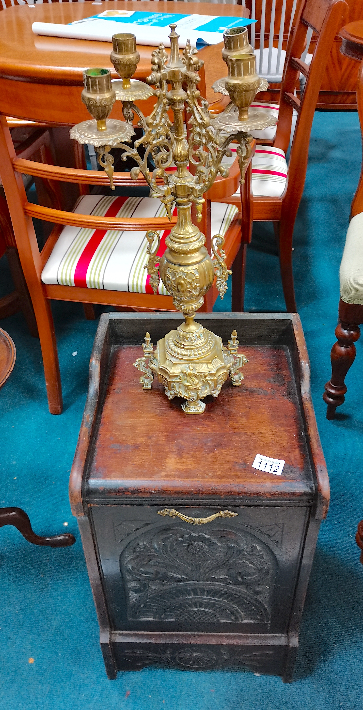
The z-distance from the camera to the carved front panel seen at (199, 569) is 126 cm.
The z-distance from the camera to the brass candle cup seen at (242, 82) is 97 cm.
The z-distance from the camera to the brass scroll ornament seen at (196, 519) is 117 cm.
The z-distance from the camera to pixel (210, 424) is 124 cm.
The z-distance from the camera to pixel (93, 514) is 118 cm.
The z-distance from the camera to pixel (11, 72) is 139 cm.
